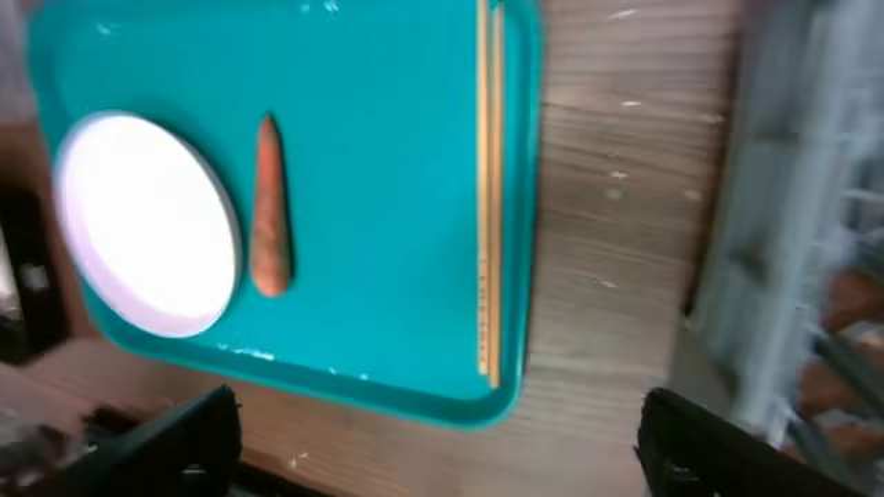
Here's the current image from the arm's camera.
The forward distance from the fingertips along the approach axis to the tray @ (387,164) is 22.4 centimeters.
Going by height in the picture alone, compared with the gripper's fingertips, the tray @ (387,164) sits higher.
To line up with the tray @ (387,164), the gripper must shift left.
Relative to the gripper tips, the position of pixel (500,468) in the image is lower.
